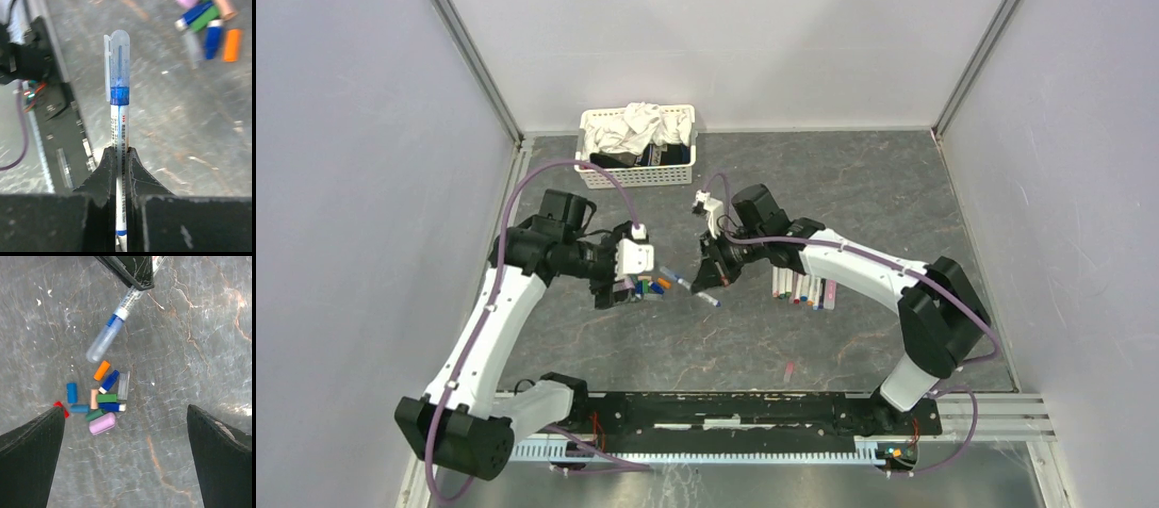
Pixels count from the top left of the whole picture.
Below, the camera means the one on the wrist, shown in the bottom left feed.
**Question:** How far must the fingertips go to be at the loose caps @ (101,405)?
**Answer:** 20.3cm

